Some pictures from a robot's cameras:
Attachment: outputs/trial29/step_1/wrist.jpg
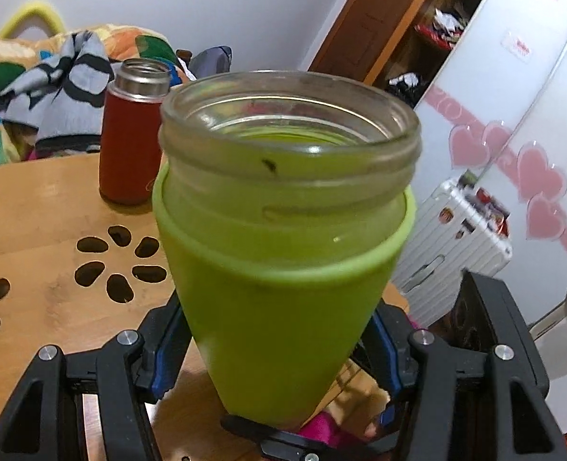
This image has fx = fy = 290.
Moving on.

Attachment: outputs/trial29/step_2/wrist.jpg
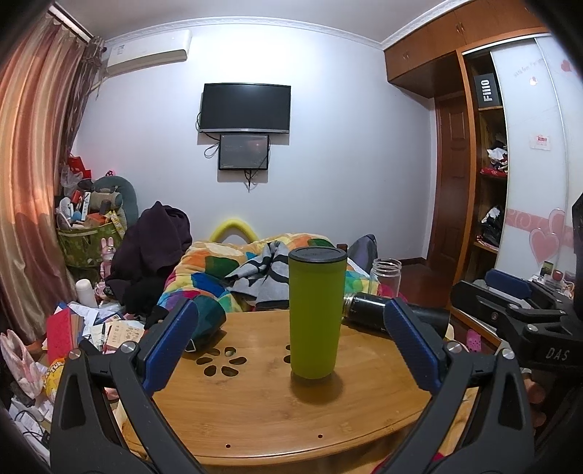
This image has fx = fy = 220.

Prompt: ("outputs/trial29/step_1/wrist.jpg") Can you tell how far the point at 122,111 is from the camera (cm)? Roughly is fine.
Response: 18 cm.

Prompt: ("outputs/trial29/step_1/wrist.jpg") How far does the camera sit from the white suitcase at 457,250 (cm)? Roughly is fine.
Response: 85 cm.

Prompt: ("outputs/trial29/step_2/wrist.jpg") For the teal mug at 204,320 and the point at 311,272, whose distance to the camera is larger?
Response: The teal mug at 204,320.

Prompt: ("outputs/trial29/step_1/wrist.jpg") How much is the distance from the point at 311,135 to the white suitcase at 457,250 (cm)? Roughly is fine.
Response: 96 cm.

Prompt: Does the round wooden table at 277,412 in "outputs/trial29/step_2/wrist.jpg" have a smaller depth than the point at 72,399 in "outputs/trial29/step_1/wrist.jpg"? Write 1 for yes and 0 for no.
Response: 0

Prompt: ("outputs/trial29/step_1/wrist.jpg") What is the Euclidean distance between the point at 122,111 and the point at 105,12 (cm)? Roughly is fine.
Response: 161 cm.

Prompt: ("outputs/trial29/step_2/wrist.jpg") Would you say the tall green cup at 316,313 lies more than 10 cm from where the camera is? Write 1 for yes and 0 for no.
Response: 1

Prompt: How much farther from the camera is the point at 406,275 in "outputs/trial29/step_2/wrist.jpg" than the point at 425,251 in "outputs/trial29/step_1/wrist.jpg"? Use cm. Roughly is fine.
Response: 130 cm.

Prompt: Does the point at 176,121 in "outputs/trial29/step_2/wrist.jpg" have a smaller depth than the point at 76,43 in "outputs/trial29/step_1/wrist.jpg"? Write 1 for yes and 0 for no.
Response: 0

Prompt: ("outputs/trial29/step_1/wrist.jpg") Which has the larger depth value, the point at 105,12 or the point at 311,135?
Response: The point at 105,12.

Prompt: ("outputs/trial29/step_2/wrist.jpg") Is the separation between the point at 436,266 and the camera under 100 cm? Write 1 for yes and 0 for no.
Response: 0

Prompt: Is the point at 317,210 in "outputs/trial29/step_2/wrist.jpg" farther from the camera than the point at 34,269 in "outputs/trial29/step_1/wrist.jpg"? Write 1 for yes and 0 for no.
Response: 1

